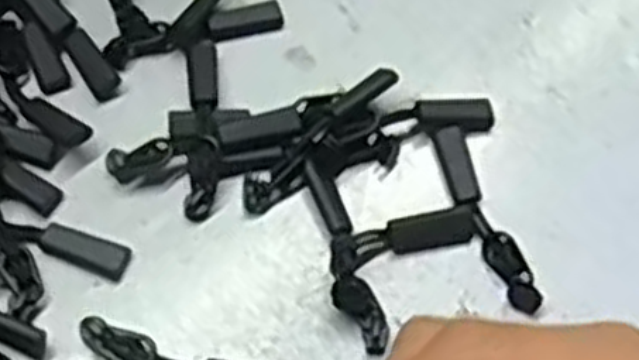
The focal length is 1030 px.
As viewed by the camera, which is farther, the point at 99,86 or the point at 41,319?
the point at 99,86

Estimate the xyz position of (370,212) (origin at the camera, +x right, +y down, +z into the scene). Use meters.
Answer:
(0.014, 0.009, 0.293)

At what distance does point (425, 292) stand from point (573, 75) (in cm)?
8.8

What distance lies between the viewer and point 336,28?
0.322 metres

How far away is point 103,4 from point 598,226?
16.3 centimetres

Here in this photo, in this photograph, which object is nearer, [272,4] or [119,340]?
[119,340]

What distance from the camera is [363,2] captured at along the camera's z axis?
0.327 metres

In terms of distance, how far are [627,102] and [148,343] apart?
0.160 m

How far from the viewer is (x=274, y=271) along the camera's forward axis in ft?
0.930

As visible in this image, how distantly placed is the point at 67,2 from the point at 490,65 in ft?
0.436

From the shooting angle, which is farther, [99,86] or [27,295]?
[99,86]

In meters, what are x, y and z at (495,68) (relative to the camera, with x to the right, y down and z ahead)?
(0.054, -0.034, 0.317)

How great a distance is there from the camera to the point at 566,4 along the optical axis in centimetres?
33.3

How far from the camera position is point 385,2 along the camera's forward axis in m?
0.328

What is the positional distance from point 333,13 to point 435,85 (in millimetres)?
41

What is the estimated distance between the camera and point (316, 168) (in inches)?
11.52

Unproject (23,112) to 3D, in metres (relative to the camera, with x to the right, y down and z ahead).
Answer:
(-0.086, -0.020, 0.298)

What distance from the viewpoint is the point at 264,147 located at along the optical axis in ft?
0.967

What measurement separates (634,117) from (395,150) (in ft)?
0.246

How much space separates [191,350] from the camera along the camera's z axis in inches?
10.64

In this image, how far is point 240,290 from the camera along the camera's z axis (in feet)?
0.920
